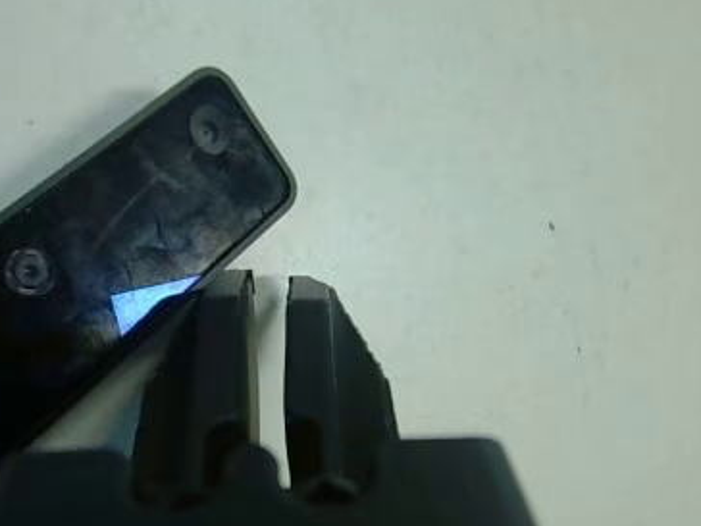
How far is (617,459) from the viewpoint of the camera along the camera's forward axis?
0.560 ft

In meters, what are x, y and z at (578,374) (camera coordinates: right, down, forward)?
(0.060, 0.030, 0.161)

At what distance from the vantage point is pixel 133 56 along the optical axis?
0.095 metres

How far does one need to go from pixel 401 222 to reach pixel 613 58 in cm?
8.2

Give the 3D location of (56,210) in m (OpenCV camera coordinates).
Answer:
(-0.042, -0.008, 0.079)

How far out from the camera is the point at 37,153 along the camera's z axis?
86mm

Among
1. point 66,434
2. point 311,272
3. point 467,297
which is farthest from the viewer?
point 467,297

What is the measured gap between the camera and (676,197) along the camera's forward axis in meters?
0.184

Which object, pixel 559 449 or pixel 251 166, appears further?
pixel 559 449

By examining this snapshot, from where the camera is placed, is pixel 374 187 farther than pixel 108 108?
Yes

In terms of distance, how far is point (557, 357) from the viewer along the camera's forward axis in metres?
0.156

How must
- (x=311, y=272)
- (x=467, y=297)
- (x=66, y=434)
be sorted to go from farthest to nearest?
(x=467, y=297) > (x=311, y=272) > (x=66, y=434)

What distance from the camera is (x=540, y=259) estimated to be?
0.151 meters

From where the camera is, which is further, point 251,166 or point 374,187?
point 374,187

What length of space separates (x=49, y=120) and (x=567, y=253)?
0.126 m

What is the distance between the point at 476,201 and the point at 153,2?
8.0cm

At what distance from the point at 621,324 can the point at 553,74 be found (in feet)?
0.231

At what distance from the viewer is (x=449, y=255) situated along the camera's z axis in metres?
0.135

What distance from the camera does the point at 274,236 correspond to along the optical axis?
10.9 cm

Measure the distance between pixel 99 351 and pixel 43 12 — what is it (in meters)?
0.054

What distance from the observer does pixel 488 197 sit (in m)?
0.141

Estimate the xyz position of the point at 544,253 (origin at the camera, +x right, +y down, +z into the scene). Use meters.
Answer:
(0.048, -0.002, 0.152)

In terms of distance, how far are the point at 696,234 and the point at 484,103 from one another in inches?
3.64
